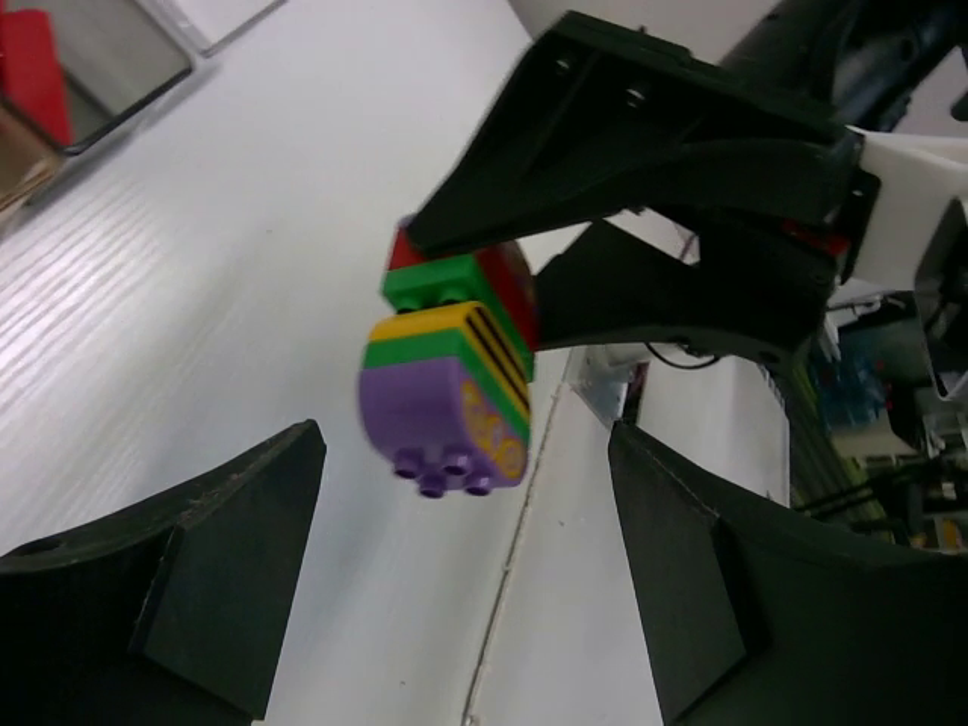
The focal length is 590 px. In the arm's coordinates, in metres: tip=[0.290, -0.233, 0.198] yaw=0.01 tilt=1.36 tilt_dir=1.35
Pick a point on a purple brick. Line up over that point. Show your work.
Purple brick: at (431, 427)
Spot straight below the gripper: (398, 455)
Error right in the picture ≈ 0.003 m
Error up in the picture ≈ 0.006 m
Picture right, in the arm's axes = (cos(yaw), sin(yaw)) = (cos(0.01), sin(0.01)) = (1.000, 0.010)
Picture up, in the arm's axes = (-sin(yaw), cos(yaw)) = (-0.010, 1.000)
Move = error right × picture right + error up × picture up = 0.003 × (1.000, 0.010) + 0.006 × (-0.010, 1.000) = (0.003, 0.006) m
Goal = tip + move = (0.290, -0.233) + (0.003, 0.006) = (0.293, -0.227) m
Length of the move = √(0.003² + 0.006²) = 0.007 m
Lined up before moving (within 0.02 m)? 0.007 < 0.02, so yes
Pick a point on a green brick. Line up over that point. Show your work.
Green brick: at (451, 279)
Spot straight below the gripper: (398, 455)
Error right in the picture ≈ 0.006 m
Error up in the picture ≈ 0.053 m
Picture right, in the arm's axes = (cos(yaw), sin(yaw)) = (cos(0.01), sin(0.01)) = (1.000, 0.010)
Picture up, in the arm's axes = (-sin(yaw), cos(yaw)) = (-0.010, 1.000)
Move = error right × picture right + error up × picture up = 0.006 × (1.000, 0.010) + 0.053 × (-0.010, 1.000) = (0.005, 0.053) m
Goal = tip + move = (0.290, -0.233) + (0.005, 0.053) = (0.295, -0.180) m
Length of the move = √(0.005² + 0.053²) = 0.053 m
Lined up before moving (within 0.02 m)? 0.053 ≥ 0.02, so no
